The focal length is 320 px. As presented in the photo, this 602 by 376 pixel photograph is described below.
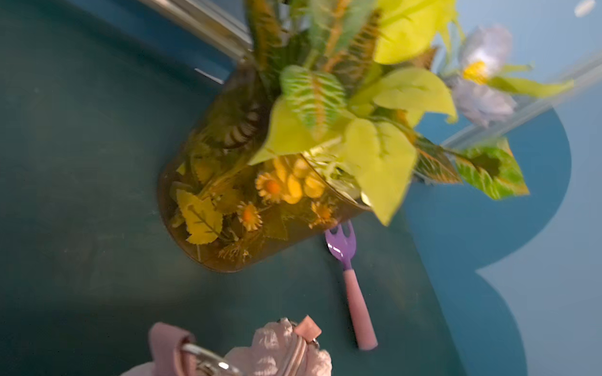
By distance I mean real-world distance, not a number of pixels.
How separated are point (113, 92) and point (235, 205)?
0.614ft

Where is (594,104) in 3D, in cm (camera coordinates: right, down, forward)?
(51.5, -13.8, 69.6)

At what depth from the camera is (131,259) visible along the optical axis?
251 millimetres

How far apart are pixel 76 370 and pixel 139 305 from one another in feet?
0.199

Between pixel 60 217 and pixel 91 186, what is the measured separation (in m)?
0.038

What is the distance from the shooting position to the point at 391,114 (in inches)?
6.76

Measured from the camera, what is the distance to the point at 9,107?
0.227 metres

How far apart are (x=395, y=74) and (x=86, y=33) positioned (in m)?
0.325

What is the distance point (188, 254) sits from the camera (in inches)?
11.60

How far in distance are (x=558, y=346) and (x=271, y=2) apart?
2.456ft

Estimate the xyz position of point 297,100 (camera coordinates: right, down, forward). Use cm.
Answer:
(-0.3, -3.2, 13.3)

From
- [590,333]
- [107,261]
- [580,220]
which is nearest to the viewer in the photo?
[107,261]

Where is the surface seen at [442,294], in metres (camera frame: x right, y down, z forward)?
(0.302, 0.223, 0.767)

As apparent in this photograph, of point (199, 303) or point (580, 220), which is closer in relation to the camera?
point (199, 303)

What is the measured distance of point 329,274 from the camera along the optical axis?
0.457 m

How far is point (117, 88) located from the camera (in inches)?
12.48

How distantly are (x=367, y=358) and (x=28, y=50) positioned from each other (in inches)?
19.78

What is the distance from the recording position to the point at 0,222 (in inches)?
7.50

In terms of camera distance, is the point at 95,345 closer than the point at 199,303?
Yes

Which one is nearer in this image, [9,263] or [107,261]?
[9,263]

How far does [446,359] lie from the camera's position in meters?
0.618

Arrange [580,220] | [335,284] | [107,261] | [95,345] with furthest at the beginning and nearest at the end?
[580,220] > [335,284] > [107,261] > [95,345]

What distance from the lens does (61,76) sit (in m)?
0.273
